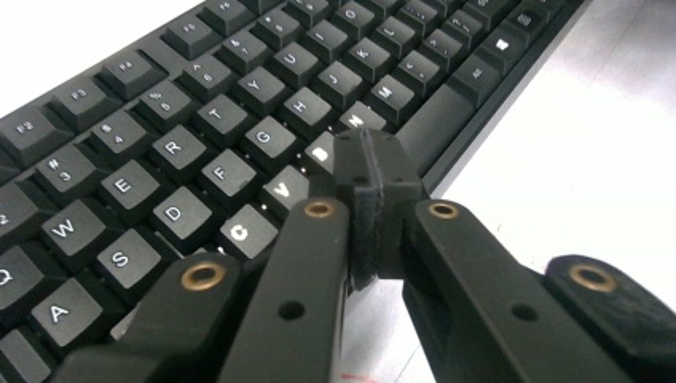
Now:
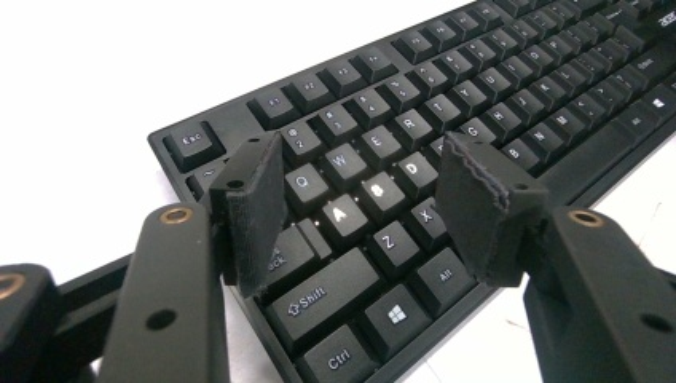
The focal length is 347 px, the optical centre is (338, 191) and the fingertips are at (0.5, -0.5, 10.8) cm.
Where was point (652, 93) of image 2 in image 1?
[495, 33]
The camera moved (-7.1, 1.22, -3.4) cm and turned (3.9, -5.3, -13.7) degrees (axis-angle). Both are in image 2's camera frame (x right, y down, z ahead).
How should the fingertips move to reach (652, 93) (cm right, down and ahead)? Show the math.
In image 1: (495, 33)
Lens distortion: small
Corrected for the turn = (495, 33) rotated by (-3.9, 5.3, 13.7) degrees = (562, 99)
Shift in x = 562 - 652 = -90 px
Pixels from centre = 562 - 338 = 224 px
Depth = (focal length * move right - pixels from centre * move ahead) / shift = (347 * (-7.1) - 224 * (-3.4)) / (-90) = (-2463.7 - (-761.6)) / (-90) = -1702.1 / (-90) = 18.9 cm
Right of the camera: about 17.3 cm
Down from the camera: about -5.4 cm
Offset = (right, down, depth) - fingertips = (17.3, -5.4, 18.9) - (0.5, -0.5, 10.8) = (16.8, -4.9, 8.1) cm
If I closed now, would that point be between the fingertips? no
